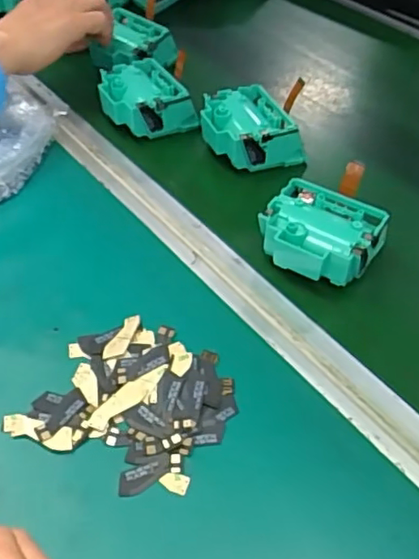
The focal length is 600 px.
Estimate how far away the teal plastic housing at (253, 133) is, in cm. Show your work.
Edges: (201, 129), (299, 129)
Real size ≈ 8.5 cm
Size in pixels = 299 - 201 = 98 px
Distance from the camera = focal length * real size / size in pixels = 600 * 8.5 / 98 = 52.0 cm
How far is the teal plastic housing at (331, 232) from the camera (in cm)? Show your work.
Edges: (261, 212), (376, 256)
Real size ≈ 8.6 cm
Size in pixels = sqrt((376 - 261)^2 + (256 - 212)^2) = 123 px
Distance from the camera = focal length * real size / size in pixels = 600 * 8.6 / 123 = 42.0 cm
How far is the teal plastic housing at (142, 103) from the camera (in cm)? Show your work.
Edges: (99, 99), (191, 100)
Real size ≈ 8.5 cm
Size in pixels = sqrt((191 - 99)^2 + (100 - 99)^2) = 92 px
Distance from the camera = focal length * real size / size in pixels = 600 * 8.5 / 92 = 55.4 cm
